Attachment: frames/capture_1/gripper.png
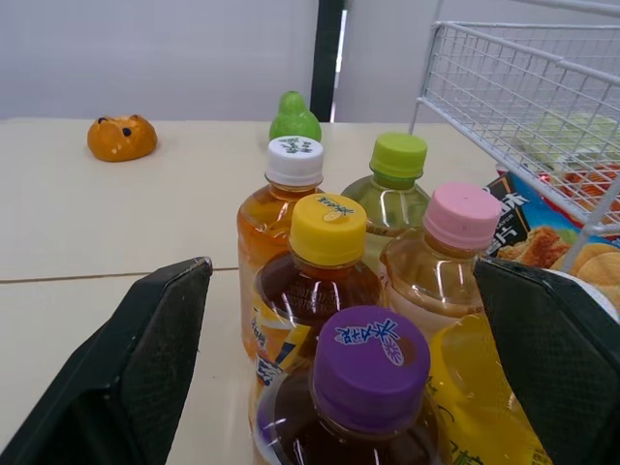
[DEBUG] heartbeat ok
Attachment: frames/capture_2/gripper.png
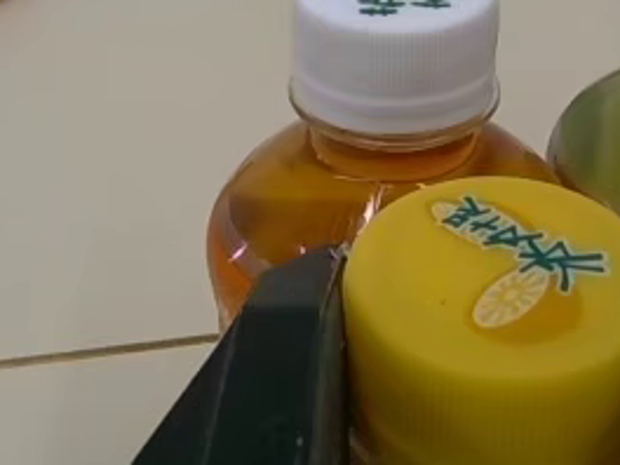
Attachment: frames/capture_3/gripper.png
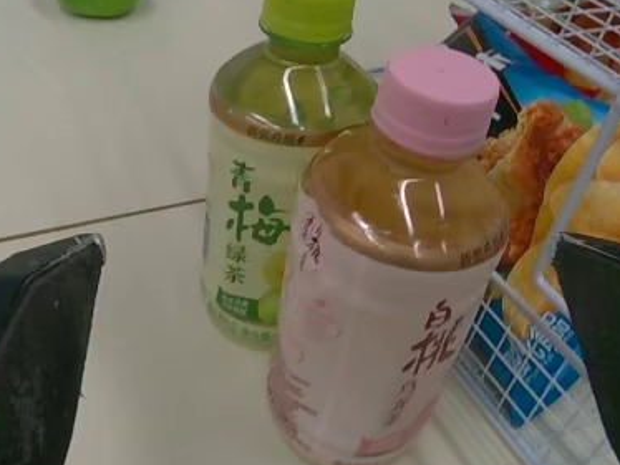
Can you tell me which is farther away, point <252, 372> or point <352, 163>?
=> Point <252, 372>
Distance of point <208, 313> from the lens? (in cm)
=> 28.5 centimetres
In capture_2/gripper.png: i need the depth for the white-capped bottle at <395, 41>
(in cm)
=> 11.9 centimetres
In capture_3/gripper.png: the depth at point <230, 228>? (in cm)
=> 24.5 centimetres
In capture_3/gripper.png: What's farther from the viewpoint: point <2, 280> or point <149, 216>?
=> Point <149, 216>
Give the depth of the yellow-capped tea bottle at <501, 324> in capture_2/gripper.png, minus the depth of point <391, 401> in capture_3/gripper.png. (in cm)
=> -13.4 centimetres
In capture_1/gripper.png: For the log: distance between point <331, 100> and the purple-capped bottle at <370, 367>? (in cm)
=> 74.9 centimetres
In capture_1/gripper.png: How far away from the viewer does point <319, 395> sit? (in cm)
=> 10.0 centimetres
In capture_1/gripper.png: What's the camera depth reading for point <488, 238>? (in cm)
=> 16.0 centimetres
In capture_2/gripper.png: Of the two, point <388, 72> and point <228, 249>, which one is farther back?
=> Point <228, 249>
